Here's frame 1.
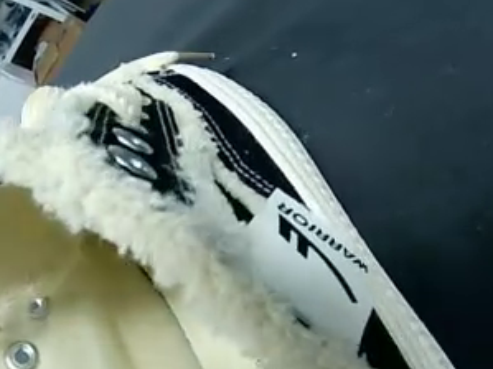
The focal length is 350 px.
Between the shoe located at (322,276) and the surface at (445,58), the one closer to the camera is the shoe located at (322,276).
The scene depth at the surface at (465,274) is 9 centimetres.
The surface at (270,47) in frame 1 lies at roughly 18 centimetres from the camera.
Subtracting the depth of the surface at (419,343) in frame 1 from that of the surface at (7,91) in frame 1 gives 109 centimetres.
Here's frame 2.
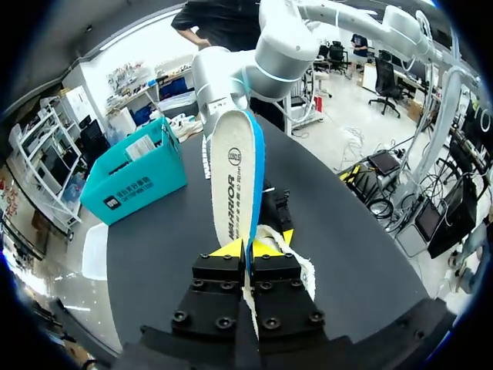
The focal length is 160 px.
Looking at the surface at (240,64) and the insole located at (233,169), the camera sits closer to the insole located at (233,169).
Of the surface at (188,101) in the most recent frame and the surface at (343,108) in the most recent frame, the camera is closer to the surface at (188,101) in the most recent frame.
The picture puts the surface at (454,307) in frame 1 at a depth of 9 centimetres.
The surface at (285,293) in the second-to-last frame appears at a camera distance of 6 centimetres.
